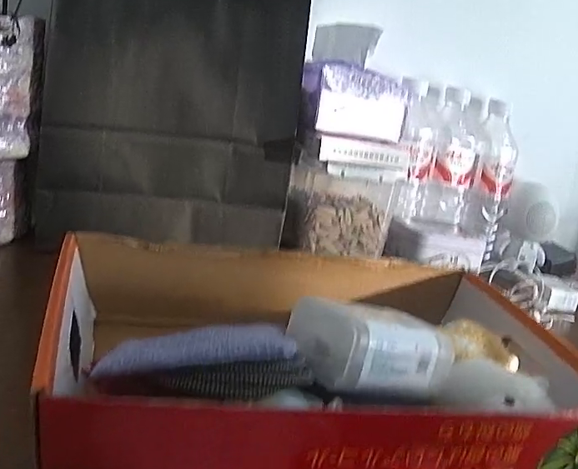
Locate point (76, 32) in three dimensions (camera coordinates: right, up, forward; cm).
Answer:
(-19.6, 20.5, 56.4)

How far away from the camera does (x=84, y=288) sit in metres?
0.44

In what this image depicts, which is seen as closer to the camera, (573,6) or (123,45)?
(123,45)

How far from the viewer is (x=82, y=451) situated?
23.4 centimetres

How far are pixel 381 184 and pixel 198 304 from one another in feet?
0.91

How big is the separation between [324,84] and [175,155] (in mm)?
164

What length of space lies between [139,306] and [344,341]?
19.5 centimetres

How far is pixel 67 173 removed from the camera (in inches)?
23.44

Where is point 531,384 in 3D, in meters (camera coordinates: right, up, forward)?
(0.152, -0.084, 0.356)

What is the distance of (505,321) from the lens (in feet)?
1.50

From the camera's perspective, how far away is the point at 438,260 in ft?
2.25

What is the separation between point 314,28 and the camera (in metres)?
0.72

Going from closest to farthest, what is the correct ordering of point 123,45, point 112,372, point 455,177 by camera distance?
1. point 112,372
2. point 123,45
3. point 455,177

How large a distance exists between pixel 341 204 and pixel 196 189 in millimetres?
152

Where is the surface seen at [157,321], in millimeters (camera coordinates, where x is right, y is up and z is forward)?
(-100, -66, 464)

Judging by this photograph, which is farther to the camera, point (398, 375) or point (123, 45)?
point (123, 45)

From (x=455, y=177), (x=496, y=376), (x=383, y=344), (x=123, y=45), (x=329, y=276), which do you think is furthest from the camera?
(x=455, y=177)

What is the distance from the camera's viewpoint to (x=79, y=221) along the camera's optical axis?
1.998 feet

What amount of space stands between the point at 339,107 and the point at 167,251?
256mm

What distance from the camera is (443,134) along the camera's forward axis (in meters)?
0.77

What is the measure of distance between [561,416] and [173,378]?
20.3 centimetres

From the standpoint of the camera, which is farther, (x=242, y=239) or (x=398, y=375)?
(x=242, y=239)

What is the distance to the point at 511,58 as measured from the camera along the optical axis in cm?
78.9
